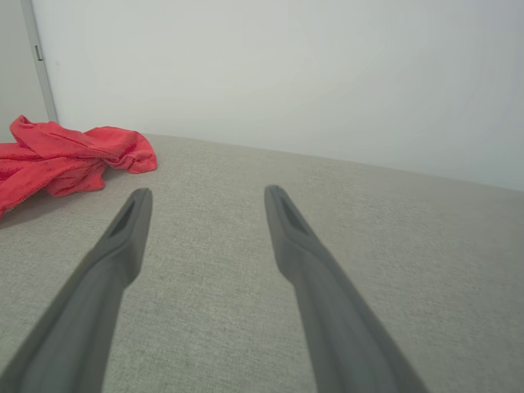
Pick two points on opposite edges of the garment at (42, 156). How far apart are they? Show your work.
True size ~ 8.9 cm
Edge pixels: (31, 122), (56, 196)
Size in the image = sqrt((56 - 31)**2 + (196 - 122)**2) = 78 px
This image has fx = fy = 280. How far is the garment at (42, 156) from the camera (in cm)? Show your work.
Depth = focal length * true size / size in the image = 280 * 8.9 / 78 = 31.9 cm
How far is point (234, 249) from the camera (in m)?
0.271
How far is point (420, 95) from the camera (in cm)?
56.7
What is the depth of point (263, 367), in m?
0.187
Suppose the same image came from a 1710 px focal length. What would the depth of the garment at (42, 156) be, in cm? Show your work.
Depth = focal length * true size / size in the image = 1710 * 8.9 / 78 = 195.1 cm
